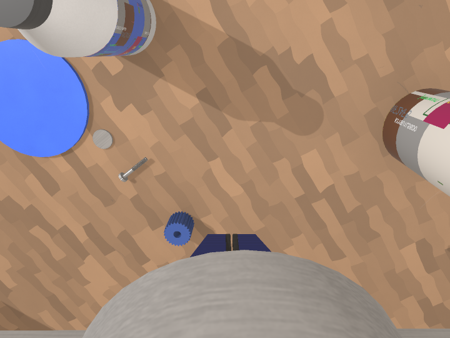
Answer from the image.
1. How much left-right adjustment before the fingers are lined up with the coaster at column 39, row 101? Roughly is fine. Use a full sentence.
Laterally, the coaster at column 39, row 101 lies away from the gripper tips by 17cm to the left.
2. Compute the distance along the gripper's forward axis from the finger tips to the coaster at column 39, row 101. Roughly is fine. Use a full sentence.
The approach depth from the fingertips to the coaster at column 39, row 101 is about 19cm.
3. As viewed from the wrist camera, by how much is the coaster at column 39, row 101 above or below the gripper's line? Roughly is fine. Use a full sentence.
Looking through the wrist camera, the vertical separation between the gripper's forward line and the coaster at column 39, row 101 is 3cm up.
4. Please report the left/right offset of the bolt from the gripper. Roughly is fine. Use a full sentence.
The sideways correction needed to align the end effector with the bolt is 10cm to the left.
